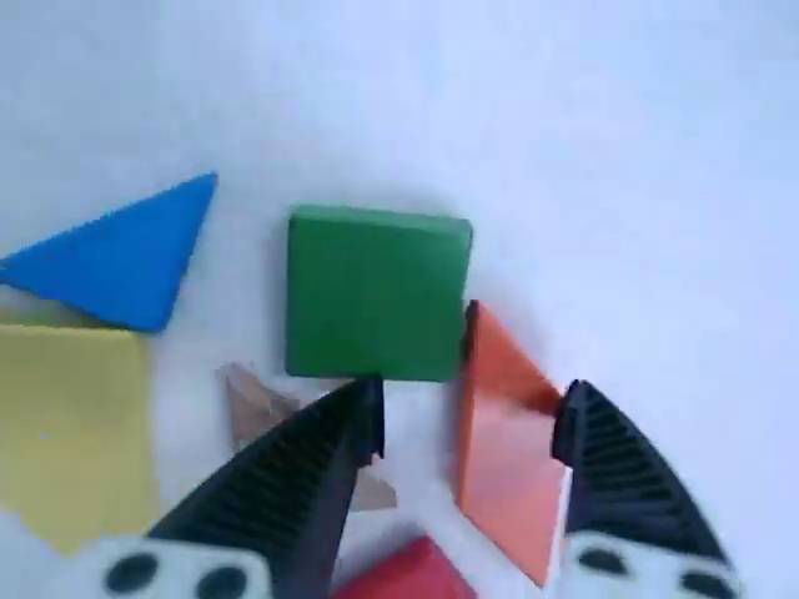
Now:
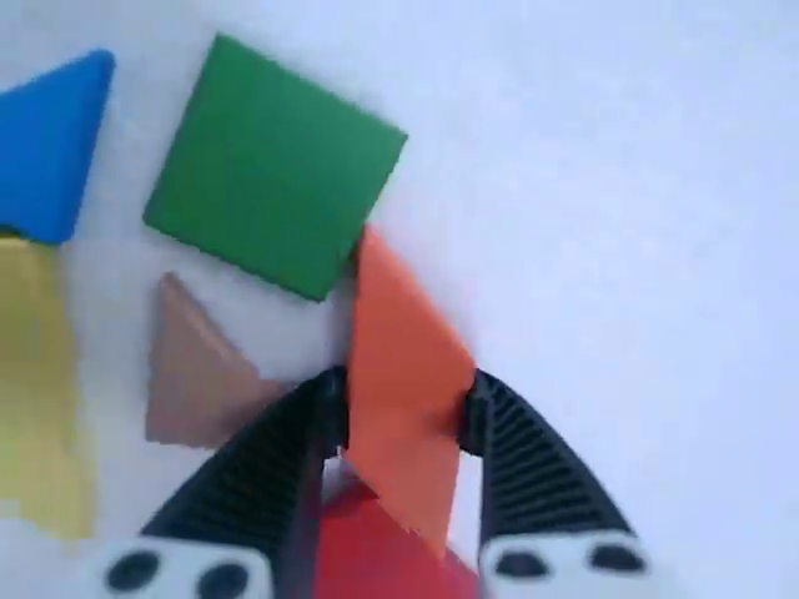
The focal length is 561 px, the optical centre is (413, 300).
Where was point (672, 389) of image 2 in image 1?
[709, 458]
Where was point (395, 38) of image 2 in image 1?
[464, 151]
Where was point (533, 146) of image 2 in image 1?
[587, 242]
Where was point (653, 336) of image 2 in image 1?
[693, 409]
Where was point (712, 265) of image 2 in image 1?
[749, 346]
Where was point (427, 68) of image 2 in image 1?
[492, 176]
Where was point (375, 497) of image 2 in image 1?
[432, 559]
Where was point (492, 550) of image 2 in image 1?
on the gripper
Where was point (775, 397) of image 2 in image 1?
out of view
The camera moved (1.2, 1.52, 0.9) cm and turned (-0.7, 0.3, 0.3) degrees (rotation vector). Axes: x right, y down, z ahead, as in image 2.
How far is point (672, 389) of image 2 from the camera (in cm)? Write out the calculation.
Same point in image 1: (709, 458)
Lens distortion: small
Without the rotation = (709, 458) rotated by (0.7, -0.3, -0.3) degrees = (705, 449)
Shift in y = 449 - 389 = 60 px
Pixels from centre = 449 - 300 = 149 px
Depth = (focal length * move down - pixels from centre * move ahead) / shift = (561 * 1.52 - 149 * 0.9) / 60 = (852.72 - 134.1) / 60 = 718.62 / 60 = 12.0 cm
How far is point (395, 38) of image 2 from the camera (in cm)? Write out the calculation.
Same point in image 1: (464, 151)
Lens distortion: small
Without the rotation = (464, 151) rotated by (0.7, -0.3, -0.3) degrees = (460, 143)
Shift in y = 143 - 38 = 105 px
Pixels from centre = 143 - 300 = -157 px
Depth = (focal length * move down - pixels from centre * move ahead) / shift = (561 * 1.52 - (-157) * 0.9) / 105 = (852.72 - (-141.3)) / 105 = 994.02 / 105 = 9.5 cm
